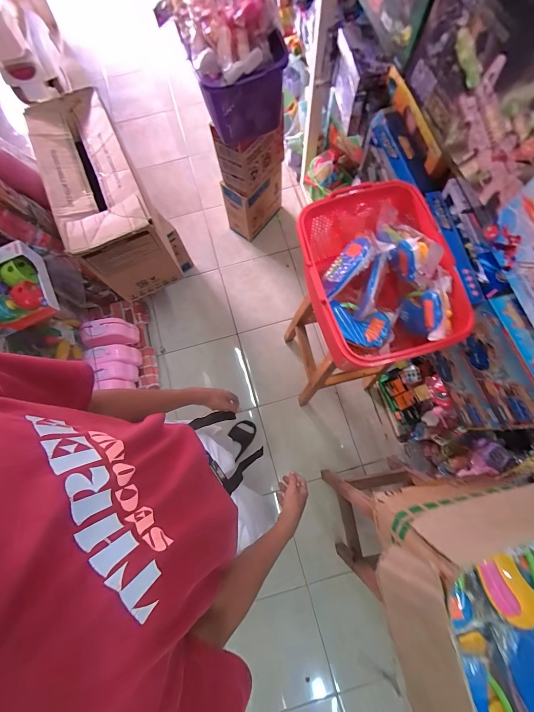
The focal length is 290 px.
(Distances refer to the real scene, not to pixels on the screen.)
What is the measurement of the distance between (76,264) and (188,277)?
0.511 metres

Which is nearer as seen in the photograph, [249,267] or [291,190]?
[249,267]

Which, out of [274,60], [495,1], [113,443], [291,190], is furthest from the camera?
[291,190]

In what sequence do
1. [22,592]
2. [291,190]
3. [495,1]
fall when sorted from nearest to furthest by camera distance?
1. [22,592]
2. [495,1]
3. [291,190]

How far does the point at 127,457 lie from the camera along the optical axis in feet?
0.866

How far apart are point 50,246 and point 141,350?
52.9 centimetres

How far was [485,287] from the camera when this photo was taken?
745 millimetres

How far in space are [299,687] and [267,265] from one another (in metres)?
1.850

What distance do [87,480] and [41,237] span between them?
1301 mm

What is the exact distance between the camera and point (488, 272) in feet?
2.402

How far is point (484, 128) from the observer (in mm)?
595

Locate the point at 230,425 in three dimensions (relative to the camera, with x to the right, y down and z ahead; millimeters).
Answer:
(-161, 326, 1322)

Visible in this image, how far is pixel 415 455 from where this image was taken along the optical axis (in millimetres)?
1222

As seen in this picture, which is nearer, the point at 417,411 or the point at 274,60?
the point at 274,60

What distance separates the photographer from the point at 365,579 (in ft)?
2.973

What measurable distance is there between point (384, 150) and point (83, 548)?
111.2 centimetres

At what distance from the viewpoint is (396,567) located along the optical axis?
434 millimetres

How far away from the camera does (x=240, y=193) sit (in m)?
1.382

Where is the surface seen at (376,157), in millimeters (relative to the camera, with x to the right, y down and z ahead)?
(333, -594, 907)

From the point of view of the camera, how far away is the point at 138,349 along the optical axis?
1399 mm

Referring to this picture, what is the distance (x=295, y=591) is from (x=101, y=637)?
4.323ft

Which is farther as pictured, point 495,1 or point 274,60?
point 274,60

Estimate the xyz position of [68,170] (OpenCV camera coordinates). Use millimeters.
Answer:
(-686, -636, 1054)
